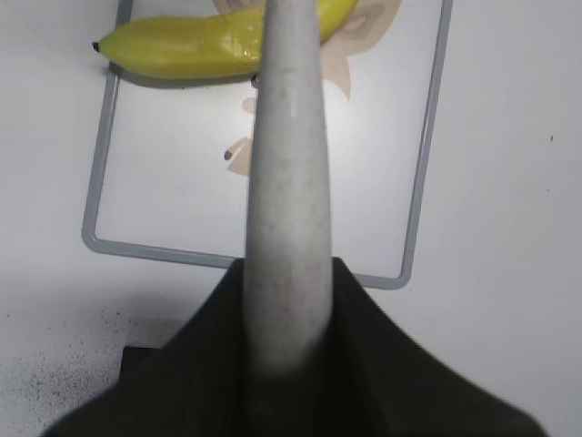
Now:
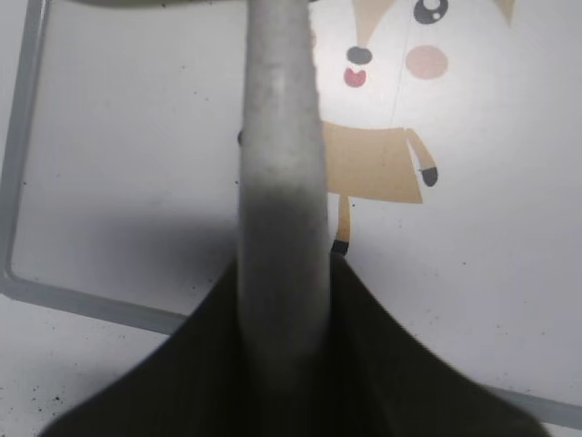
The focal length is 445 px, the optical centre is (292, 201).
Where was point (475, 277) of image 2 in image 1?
[342, 219]
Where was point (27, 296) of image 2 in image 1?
[103, 249]
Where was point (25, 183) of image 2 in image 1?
[103, 184]
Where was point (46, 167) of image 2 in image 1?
[117, 175]
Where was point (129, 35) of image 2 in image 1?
[166, 105]
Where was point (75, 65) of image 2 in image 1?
[134, 120]
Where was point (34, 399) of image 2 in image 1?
[101, 315]
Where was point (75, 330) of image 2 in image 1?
[129, 269]
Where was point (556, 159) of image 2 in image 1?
[372, 162]
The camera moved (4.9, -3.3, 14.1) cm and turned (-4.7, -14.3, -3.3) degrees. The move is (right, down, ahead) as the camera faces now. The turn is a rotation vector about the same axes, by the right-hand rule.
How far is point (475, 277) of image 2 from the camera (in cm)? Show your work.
In image 1: (342, 219)
Lens distortion: small
Without the rotation = (342, 219) rotated by (4.7, 14.3, 3.3) degrees = (460, 189)
Disparity in y = 189 − 277 = -88 px
Pixels from centre = 189 − 201 = -12 px
Depth = (focal length × move down − pixels from centre × move ahead) ÷ disparity = (445 × (-3.3) − (-12) × 14.1) ÷ (-88) = (-1468.5 − (-169.2)) ÷ (-88) = -1299.3 ÷ (-88) = 14.8 cm
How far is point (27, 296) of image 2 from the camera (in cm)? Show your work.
In image 1: (103, 249)
Lens distortion: small
Without the rotation = (103, 249) rotated by (4.7, 14.3, 3.3) degrees = (223, 203)
Disparity in x = 223 − 27 = 196 px
Pixels from centre = 223 − 292 = -69 px
Depth = (focal length × move right − pixels from centre × move ahead) ÷ disparity = (445 × 4.9 − (-69) × 14.1) ÷ 196 = (2180.5 − (-972.9)) ÷ 196 = 3153.4 ÷ 196 = 16.1 cm
